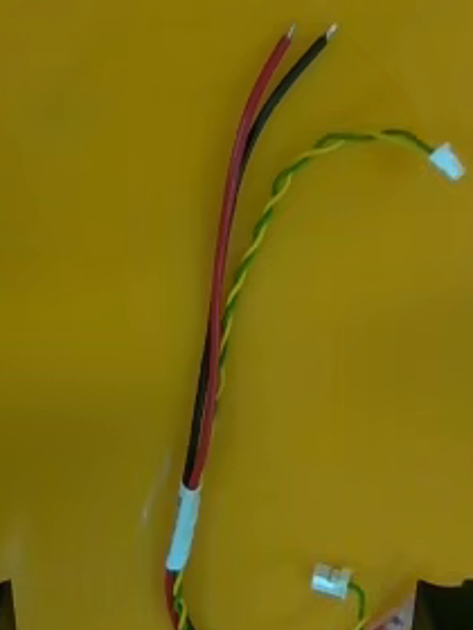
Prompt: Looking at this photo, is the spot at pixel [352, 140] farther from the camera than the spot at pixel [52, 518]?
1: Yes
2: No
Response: 2

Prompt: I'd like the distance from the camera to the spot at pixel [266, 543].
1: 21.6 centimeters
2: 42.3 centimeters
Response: 1

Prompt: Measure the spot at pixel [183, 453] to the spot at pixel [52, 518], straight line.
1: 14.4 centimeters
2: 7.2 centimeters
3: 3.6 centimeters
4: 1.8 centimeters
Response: 3

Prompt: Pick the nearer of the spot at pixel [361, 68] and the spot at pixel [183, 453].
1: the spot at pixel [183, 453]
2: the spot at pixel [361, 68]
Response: 2

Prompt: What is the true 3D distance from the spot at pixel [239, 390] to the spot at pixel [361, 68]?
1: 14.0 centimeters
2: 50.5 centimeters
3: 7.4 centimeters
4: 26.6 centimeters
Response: 3

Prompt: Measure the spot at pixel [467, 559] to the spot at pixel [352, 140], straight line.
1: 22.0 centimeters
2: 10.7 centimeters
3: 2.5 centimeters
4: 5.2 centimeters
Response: 2

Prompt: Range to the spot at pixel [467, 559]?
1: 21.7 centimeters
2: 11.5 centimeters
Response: 1

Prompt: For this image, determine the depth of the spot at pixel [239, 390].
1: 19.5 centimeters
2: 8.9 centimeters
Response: 1

